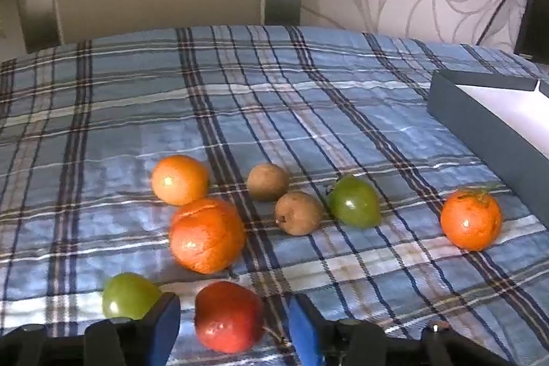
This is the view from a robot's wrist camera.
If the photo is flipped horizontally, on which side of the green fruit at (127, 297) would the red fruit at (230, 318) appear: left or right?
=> left
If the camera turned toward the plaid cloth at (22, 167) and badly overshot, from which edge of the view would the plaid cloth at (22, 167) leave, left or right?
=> right
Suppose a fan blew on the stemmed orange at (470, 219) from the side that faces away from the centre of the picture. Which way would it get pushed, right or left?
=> left
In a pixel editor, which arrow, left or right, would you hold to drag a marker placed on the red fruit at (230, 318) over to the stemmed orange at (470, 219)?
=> right
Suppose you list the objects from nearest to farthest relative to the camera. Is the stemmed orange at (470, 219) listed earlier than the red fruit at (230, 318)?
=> no
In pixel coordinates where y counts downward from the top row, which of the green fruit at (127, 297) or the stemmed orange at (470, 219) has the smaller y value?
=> the stemmed orange
